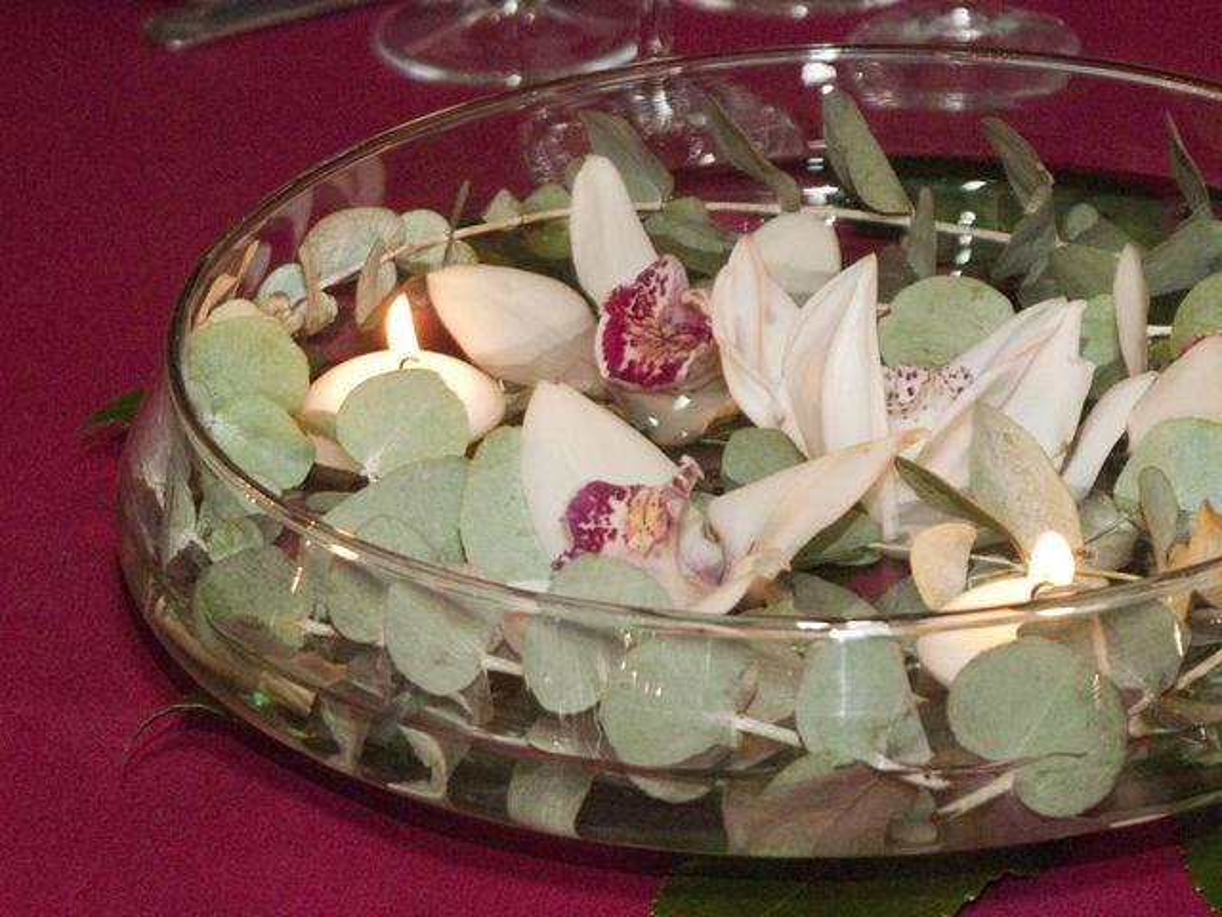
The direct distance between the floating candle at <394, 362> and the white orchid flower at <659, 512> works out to 13.9 cm.
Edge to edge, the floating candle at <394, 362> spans 4.4 cm.
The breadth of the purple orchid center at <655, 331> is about 2.7 cm.
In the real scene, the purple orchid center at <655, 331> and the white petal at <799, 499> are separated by 10.5 cm, point to point.
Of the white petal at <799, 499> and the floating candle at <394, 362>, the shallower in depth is the white petal.
